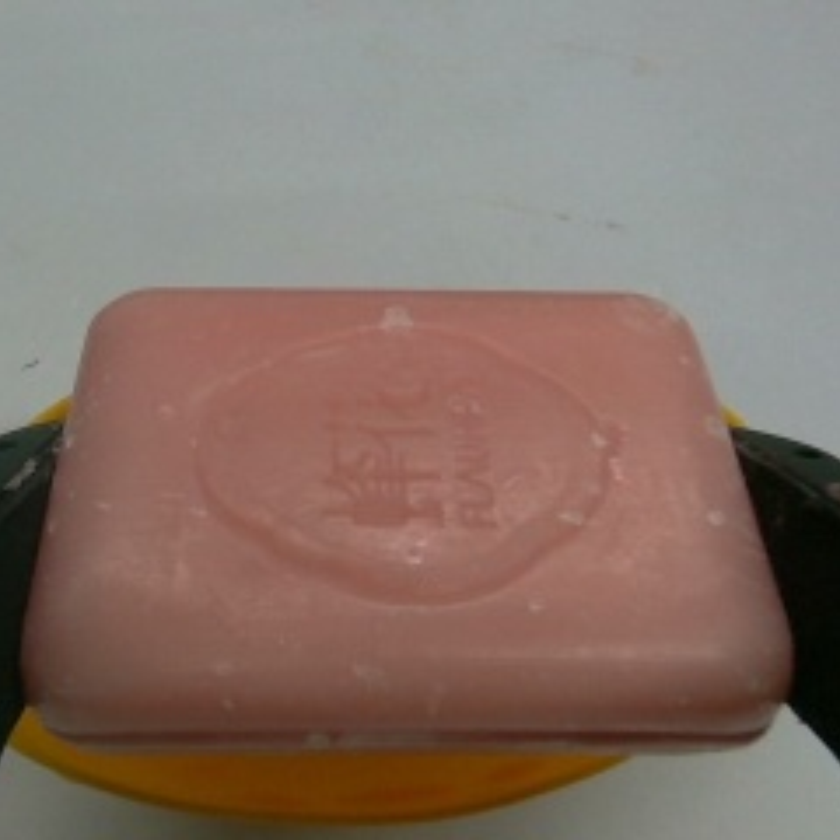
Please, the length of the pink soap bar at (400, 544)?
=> Estimated 7.2 centimeters.
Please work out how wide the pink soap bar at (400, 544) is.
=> I'd estimate 4.9 centimeters.
